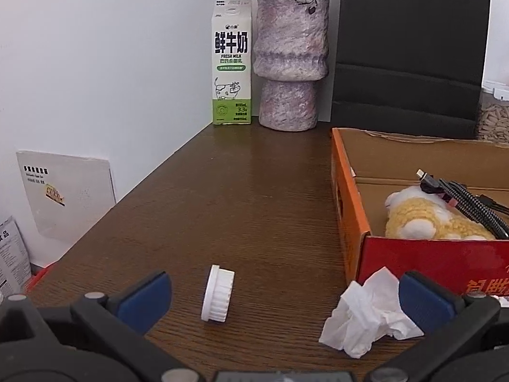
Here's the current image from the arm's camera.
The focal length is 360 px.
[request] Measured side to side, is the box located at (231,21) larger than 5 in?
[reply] No
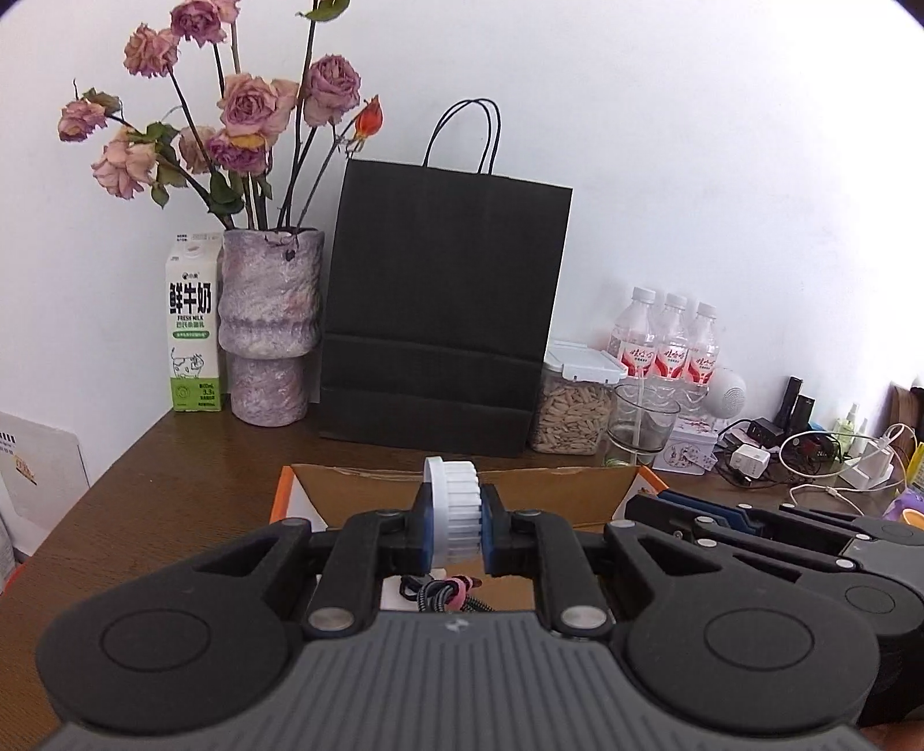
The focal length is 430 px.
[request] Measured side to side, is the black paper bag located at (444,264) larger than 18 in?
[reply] No
